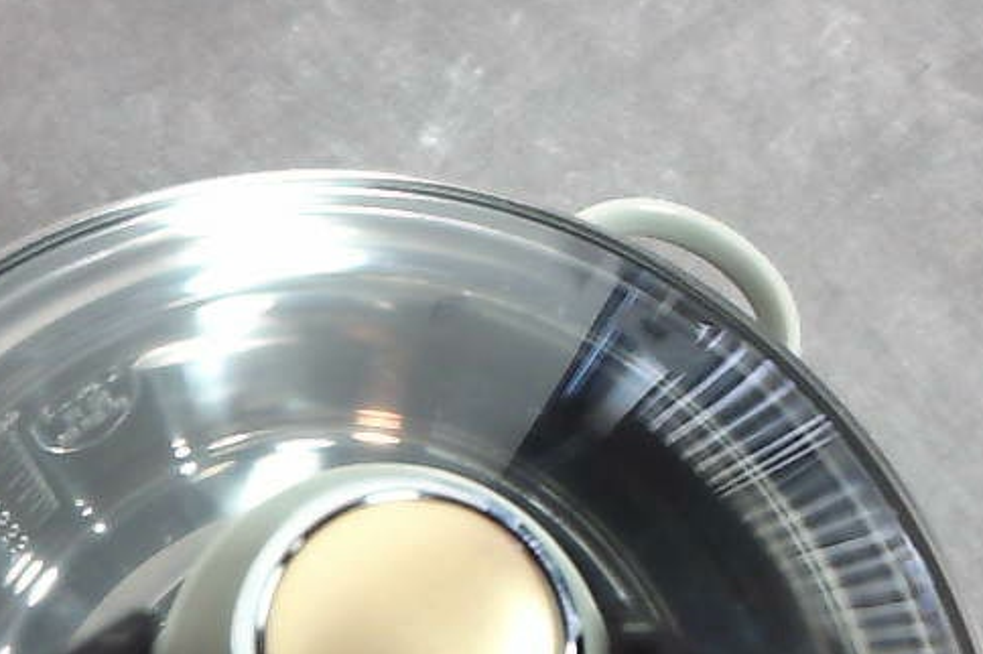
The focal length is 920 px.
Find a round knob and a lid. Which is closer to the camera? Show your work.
Round knob: pixel (415, 638), depth ≈ 12.0 cm
Lid: pixel (63, 437), depth ≈ 21.2 cm
Compare the depths: 12.0 < 21.2
Answer: round knob
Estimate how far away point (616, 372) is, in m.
0.224
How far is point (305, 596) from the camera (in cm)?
12.1
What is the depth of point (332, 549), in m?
0.124
